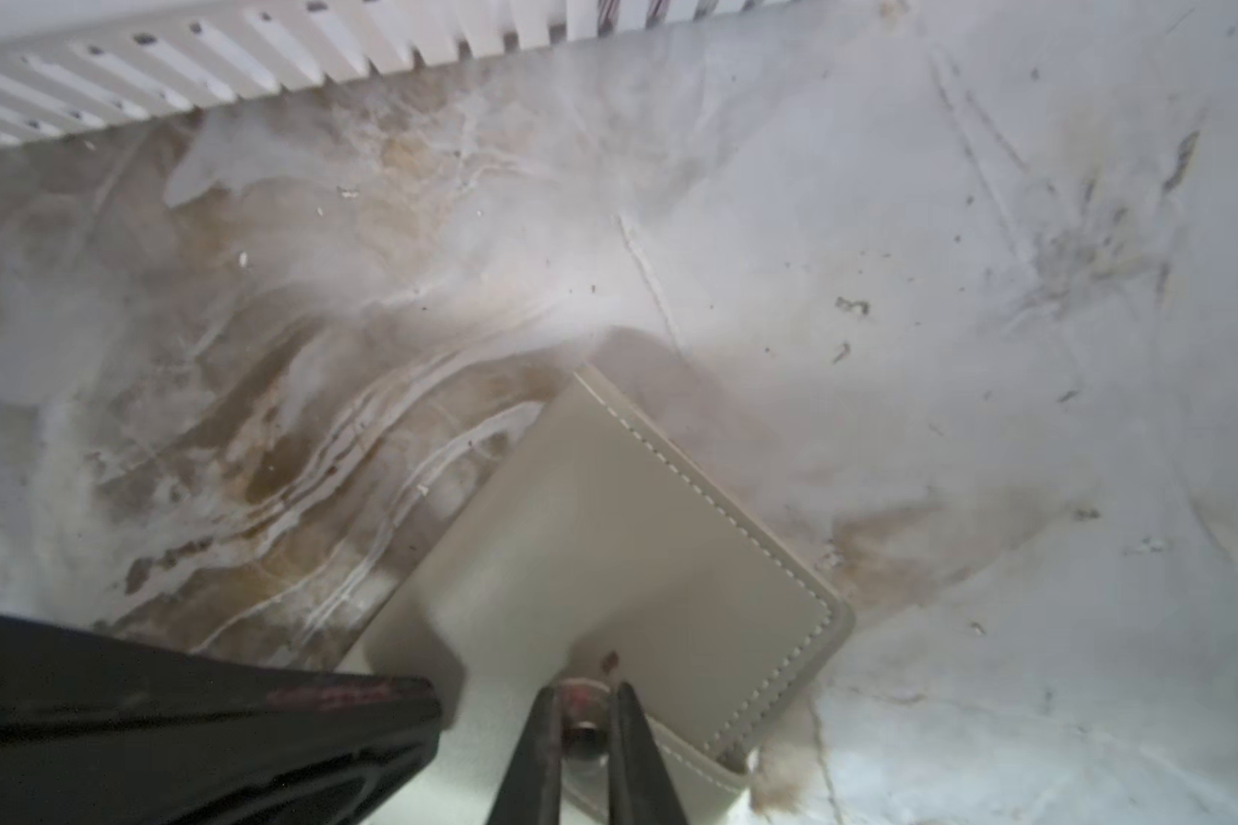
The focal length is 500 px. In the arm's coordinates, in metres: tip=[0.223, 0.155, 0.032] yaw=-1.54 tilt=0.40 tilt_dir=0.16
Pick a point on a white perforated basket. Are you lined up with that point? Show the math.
White perforated basket: pixel (38, 63)
Where the gripper would land: (590, 715)
Offset right in the image ≈ -0.088 m
Offset up in the image ≈ 0.105 m
Image right, in the arm's axes = (cos(yaw), sin(yaw)) = (cos(-1.54), sin(-1.54)) = (0.031, -1.000)
Image up, in the arm's axes = (-sin(yaw), cos(yaw)) = (1.000, 0.031)
Move = offset right × image right + offset up × image up = -0.088 × (0.031, -1.000) + 0.105 × (1.000, 0.031) = (0.102, 0.091) m
Goal = tip + move = (0.223, 0.155) + (0.102, 0.091) = (0.325, 0.246) m
Distance to move = √(0.102² + 0.091²) = 0.137 m
Lined up (within 0.02 m)? 0.137 ≥ 0.02, so no
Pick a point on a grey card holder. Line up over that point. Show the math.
Grey card holder: pixel (600, 571)
Where the gripper would land: (590, 715)
Offset right in the image ≈ 0.001 m
Offset up in the image ≈ 0.024 m
Image right, in the arm's axes = (cos(yaw), sin(yaw)) = (cos(-1.54), sin(-1.54)) = (0.031, -1.000)
Image up, in the arm's axes = (-sin(yaw), cos(yaw)) = (1.000, 0.031)
Move = offset right × image right + offset up × image up = 0.001 × (0.031, -1.000) + 0.024 × (1.000, 0.031) = (0.024, 0.000) m
Goal = tip + move = (0.223, 0.155) + (0.024, 0.000) = (0.247, 0.155) m
Distance to move = √(0.024² + 0.000²) = 0.024 m
Lined up already (within 0.02 m)? 0.024 ≥ 0.02, so no
